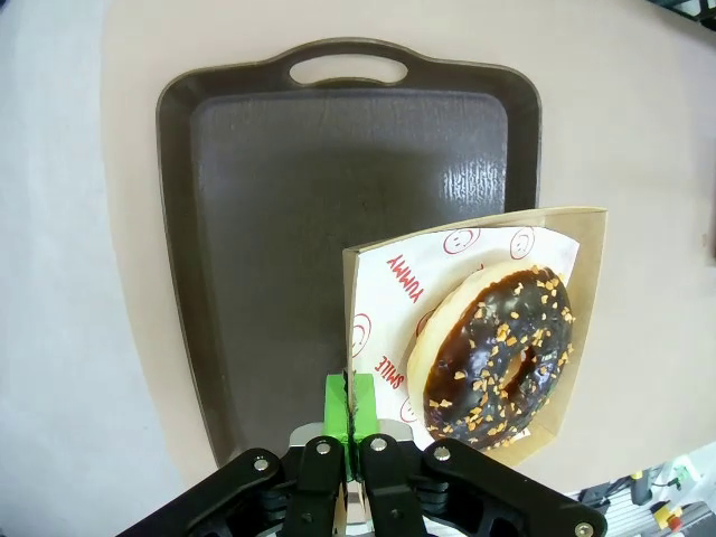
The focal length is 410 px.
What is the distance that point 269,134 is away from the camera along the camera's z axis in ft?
0.950

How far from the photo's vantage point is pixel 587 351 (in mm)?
365

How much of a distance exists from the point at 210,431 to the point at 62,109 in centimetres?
33.7

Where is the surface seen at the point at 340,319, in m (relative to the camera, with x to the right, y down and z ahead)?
(-0.014, 0.039, 0.340)

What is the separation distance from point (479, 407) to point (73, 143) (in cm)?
37.3

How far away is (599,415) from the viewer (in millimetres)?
395

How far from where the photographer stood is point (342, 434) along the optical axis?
0.354ft

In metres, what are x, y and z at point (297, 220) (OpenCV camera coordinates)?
(-0.047, -0.041, 0.312)

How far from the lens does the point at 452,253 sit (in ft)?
0.444

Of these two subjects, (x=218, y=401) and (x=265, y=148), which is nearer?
(x=265, y=148)

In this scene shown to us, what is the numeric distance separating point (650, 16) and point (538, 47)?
0.148 m

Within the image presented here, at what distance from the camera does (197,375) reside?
1.087ft

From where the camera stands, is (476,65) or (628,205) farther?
(628,205)

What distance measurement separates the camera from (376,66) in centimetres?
27.2

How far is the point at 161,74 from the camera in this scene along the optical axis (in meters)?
0.272

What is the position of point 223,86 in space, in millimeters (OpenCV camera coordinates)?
(-100, -139, 268)

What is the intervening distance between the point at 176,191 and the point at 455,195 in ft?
0.714

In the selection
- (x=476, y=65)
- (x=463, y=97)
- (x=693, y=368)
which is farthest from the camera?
(x=693, y=368)

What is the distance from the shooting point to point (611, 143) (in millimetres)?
296

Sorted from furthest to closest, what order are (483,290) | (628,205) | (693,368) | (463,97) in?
(693,368) → (628,205) → (463,97) → (483,290)

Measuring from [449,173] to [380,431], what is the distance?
9.35 inches

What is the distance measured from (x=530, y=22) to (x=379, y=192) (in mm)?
194
